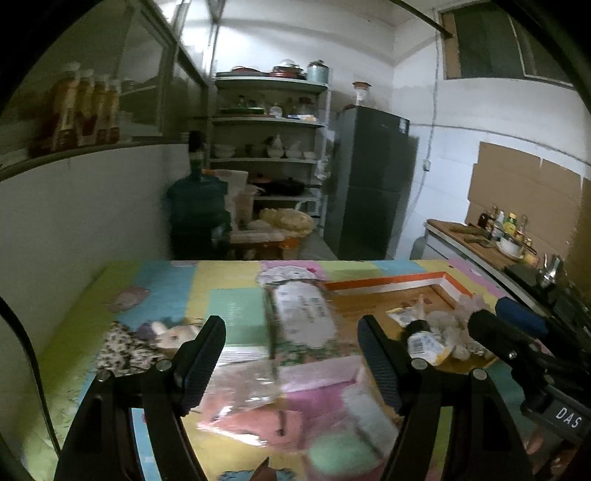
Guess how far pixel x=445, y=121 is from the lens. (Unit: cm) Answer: Approx. 133.4 centimeters
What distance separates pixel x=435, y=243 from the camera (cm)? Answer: Approx. 112.7 centimeters
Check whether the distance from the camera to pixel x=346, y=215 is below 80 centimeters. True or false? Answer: False
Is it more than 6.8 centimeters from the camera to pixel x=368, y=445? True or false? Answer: True
